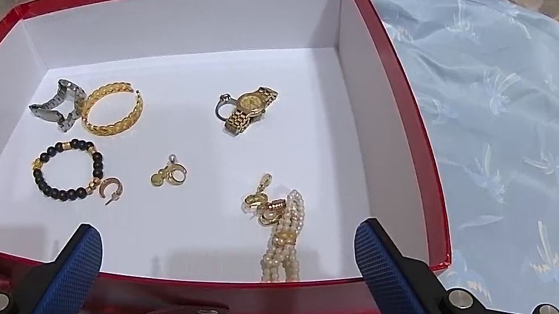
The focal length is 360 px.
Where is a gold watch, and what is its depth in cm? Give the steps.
Position in the image: (251, 104)
Endpoints: (222, 121), (266, 87)
Apparent size = √((266 − 222)² + (121 − 87)²) = 56 px
Physical size ≈ 4.4 cm
Depth = focal length × physical size ÷ apparent size = 360 × 4.4 ÷ 56 = 28.3 cm
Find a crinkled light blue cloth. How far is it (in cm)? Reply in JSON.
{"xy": [499, 92], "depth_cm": 26.8}
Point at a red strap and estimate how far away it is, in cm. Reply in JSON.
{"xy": [181, 311], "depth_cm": 15.1}
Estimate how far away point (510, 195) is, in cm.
20.9
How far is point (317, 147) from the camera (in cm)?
25.3
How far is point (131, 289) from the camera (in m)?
0.138
